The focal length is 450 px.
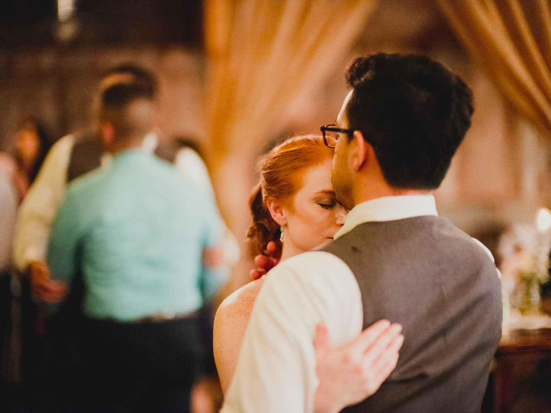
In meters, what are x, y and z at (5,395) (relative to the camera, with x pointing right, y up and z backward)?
(-2.13, -1.49, -3.51)

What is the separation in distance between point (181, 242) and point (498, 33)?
65.6 inches

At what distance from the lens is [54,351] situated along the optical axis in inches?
102

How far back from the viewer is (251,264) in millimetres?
4122

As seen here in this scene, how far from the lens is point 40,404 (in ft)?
11.3

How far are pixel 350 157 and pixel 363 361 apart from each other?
423 mm

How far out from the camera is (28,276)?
2909 mm

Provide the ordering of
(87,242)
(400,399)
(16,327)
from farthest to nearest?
(16,327) → (87,242) → (400,399)

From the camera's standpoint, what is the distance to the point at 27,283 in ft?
10.7

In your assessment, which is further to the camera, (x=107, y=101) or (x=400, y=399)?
(x=107, y=101)

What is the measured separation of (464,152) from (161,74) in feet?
11.3

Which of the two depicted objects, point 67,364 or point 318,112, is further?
point 318,112

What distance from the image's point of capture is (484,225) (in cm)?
516

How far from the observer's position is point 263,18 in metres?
2.98

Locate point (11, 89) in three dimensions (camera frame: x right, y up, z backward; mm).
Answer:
(-2641, 1168, -4453)

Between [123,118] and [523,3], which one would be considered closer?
[523,3]

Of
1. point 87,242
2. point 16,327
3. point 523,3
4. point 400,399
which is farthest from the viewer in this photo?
point 16,327

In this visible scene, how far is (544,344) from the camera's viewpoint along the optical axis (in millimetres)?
2192

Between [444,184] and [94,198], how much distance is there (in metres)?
4.09

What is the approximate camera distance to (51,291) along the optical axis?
88.3 inches

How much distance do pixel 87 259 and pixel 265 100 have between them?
68.6 inches

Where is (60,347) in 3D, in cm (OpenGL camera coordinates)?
(-119, -78, -246)

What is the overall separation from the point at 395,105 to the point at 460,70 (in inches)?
191
